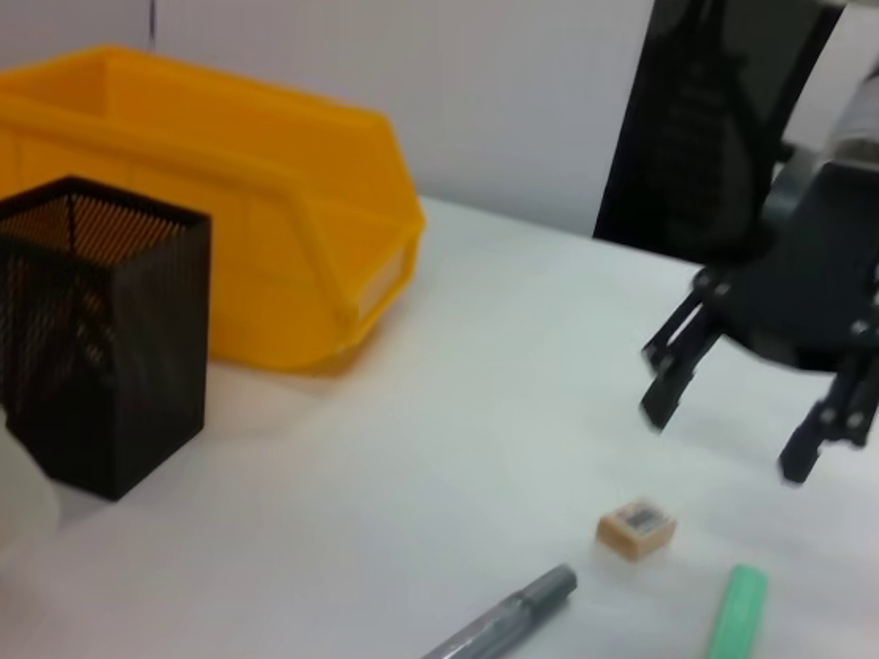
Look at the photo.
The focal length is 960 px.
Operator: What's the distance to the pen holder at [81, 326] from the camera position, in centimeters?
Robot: 36.9
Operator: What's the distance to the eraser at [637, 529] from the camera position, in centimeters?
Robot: 43.0
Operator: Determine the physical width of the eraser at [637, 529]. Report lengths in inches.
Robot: 1.1
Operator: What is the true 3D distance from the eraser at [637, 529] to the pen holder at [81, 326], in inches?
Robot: 9.7
